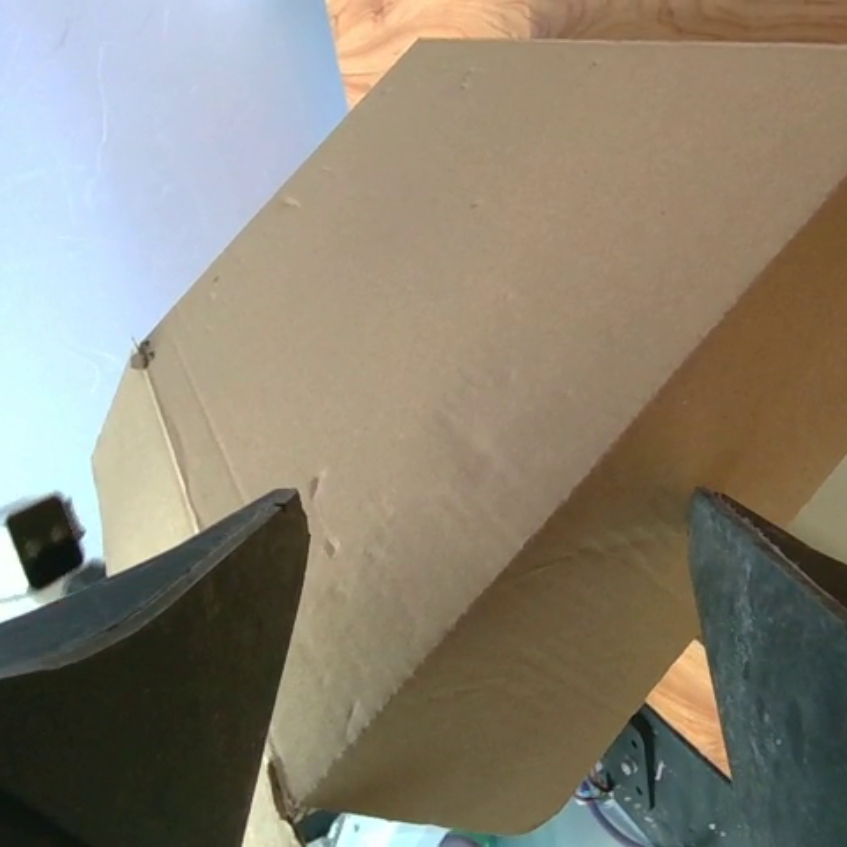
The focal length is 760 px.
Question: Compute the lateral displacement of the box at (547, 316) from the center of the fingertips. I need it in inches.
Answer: Right by 0.7 inches

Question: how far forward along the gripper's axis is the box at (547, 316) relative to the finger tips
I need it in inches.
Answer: 1.4 inches

